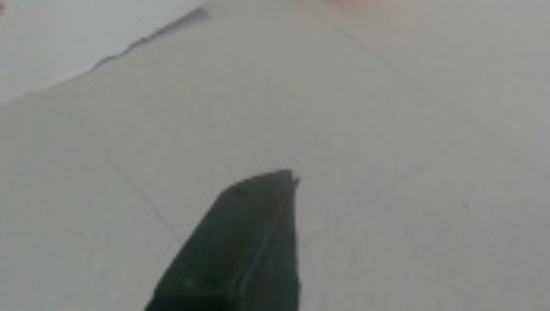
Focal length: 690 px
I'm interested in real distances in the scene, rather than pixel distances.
[INFO] distance the spot at column 293, row 149 to the spot at column 83, row 278: 67 millimeters
[INFO] the spot at column 83, row 278 compared to the spot at column 293, row 149, nearer: the spot at column 83, row 278
[INFO] 3D dist the spot at column 174, row 130 to the spot at column 143, row 26: 57 millimeters
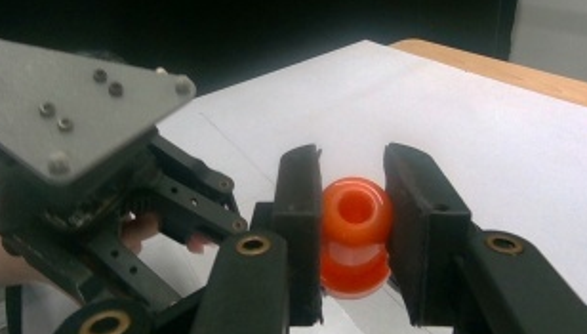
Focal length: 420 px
[INFO] distance the spot at column 31, row 224 to the spot at column 107, row 260: 31 millimeters
[INFO] the spot at column 100, row 231 compared to the spot at column 315, row 79, nearer: the spot at column 100, row 231
[INFO] 3D dist the spot at column 364, row 174 to the spot at column 315, row 79: 224 millimeters
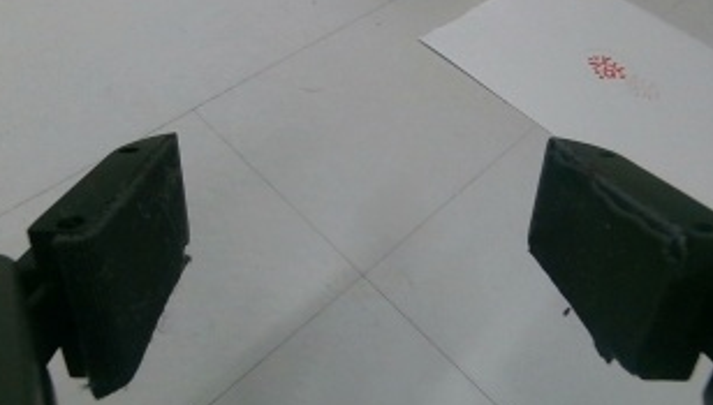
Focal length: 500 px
[INFO] distance the spot at column 28, row 350 to the spot at column 313, row 350: 93 millimeters
[INFO] the spot at column 292, row 311 compared to the spot at column 1, row 26, nearer: the spot at column 292, row 311
[INFO] 3D dist the spot at column 436, row 167 to the spot at column 292, row 311: 76 millimeters
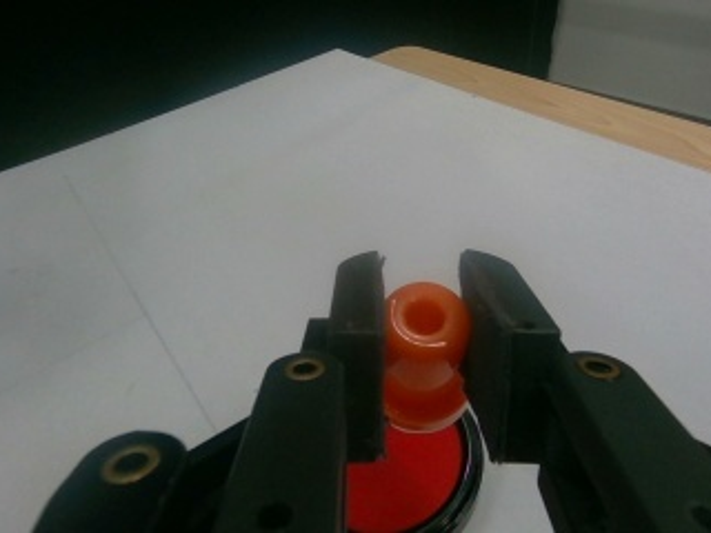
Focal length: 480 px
[INFO] distance the spot at column 218, row 347 to the spot at column 278, row 247: 72 millimeters
[INFO] the spot at column 414, row 96 compared to the spot at column 114, row 276, nearer: the spot at column 114, row 276
[INFO] 3D dist the spot at column 414, row 96 to the spot at column 441, row 236: 188 millimeters
